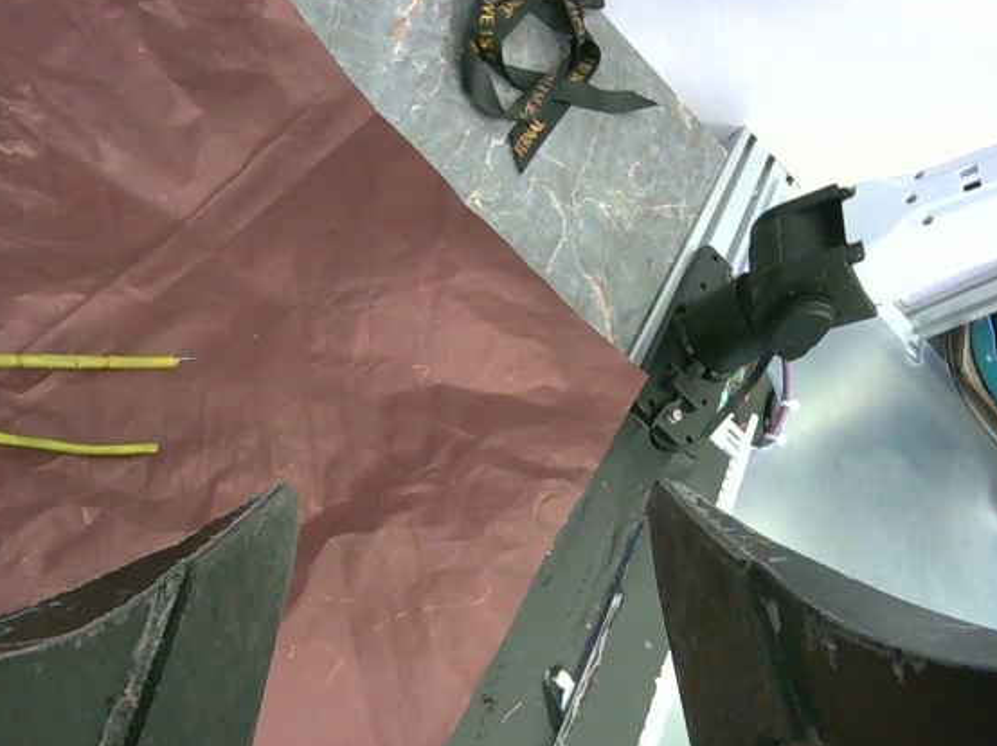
The distance from the fingertips to the maroon wrapping near (143, 168) is 0.31 meters.
